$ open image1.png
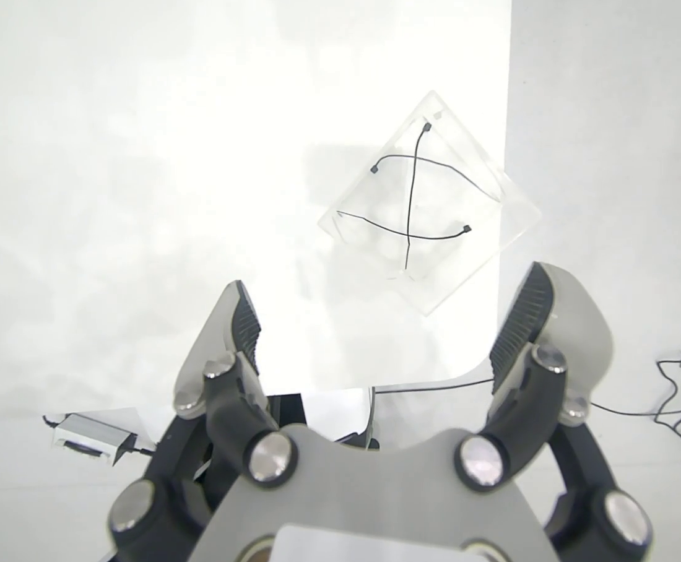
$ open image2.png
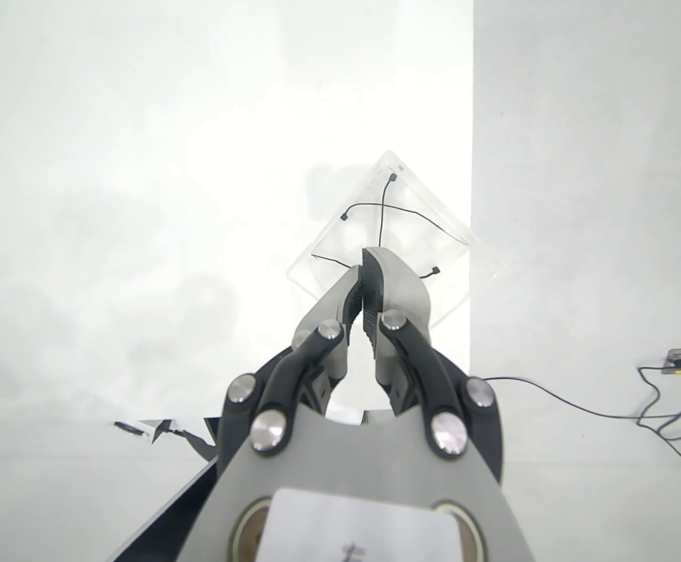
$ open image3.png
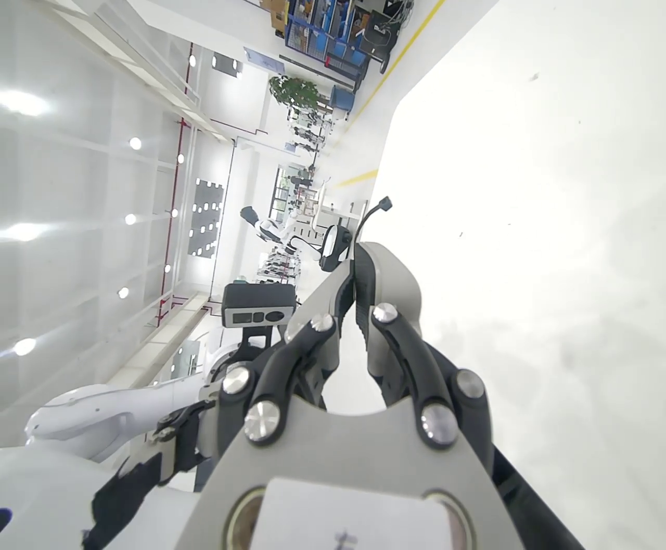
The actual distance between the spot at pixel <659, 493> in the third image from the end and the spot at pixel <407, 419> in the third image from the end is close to 128 cm.
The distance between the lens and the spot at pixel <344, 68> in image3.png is 401 cm.
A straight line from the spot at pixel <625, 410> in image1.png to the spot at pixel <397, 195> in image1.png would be 155 cm long.
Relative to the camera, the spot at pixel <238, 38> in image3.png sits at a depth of 364 cm.
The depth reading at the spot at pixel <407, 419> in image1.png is 121 cm.
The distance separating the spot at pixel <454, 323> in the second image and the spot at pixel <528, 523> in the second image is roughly 194 cm.
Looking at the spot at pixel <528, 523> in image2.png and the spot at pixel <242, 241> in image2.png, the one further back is the spot at pixel <528, 523> in image2.png.
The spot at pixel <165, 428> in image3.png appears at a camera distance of 18 cm.
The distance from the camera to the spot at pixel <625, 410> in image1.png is 103 cm.
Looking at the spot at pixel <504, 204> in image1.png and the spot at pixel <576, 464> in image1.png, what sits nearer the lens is the spot at pixel <576, 464> in image1.png.
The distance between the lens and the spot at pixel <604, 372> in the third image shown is 17 cm.
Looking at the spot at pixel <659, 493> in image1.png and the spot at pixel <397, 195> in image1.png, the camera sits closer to the spot at pixel <397, 195> in image1.png.
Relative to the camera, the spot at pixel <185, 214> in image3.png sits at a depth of 622 cm.
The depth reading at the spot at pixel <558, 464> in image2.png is 116 cm.
